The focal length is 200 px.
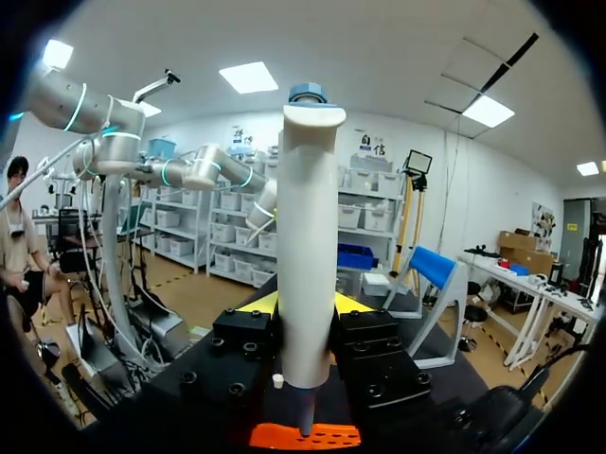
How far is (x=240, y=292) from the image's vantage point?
2.231 metres

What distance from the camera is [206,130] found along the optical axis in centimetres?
303.3

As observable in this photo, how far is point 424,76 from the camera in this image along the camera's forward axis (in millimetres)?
1385

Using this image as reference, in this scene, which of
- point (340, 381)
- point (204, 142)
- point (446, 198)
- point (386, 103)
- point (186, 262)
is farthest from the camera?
point (204, 142)

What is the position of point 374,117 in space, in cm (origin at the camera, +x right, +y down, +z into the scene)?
(98.6, -152.0, 253.8)

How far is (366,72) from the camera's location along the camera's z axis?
162.8 cm

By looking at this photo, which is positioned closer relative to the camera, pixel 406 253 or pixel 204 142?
pixel 406 253

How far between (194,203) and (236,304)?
1.528m

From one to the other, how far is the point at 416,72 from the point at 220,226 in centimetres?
292.2

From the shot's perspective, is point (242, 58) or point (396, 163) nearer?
point (242, 58)

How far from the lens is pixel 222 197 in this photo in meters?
2.475

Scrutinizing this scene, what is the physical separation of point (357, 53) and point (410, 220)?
2.143 meters

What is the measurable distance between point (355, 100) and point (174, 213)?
331.5 centimetres

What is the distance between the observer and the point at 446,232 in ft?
7.859

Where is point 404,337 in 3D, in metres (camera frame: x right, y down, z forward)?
(0.294, 0.350, 0.475)

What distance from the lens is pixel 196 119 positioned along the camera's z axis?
308.2 centimetres

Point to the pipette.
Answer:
[307, 217]

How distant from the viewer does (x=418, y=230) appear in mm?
2098
